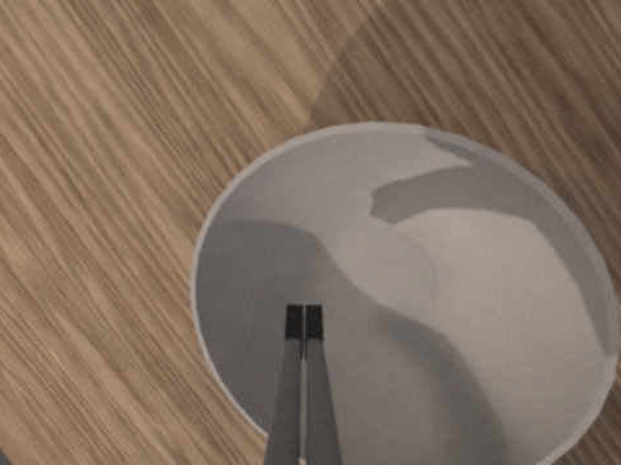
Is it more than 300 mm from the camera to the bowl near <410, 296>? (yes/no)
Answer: no
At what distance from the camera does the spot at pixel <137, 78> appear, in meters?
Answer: 0.199 m
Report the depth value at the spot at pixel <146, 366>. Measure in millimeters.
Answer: 268 mm
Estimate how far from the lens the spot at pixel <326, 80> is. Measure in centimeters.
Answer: 16.6 cm
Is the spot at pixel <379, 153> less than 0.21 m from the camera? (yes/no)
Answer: yes
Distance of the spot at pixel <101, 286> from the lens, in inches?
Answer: 10.2 in
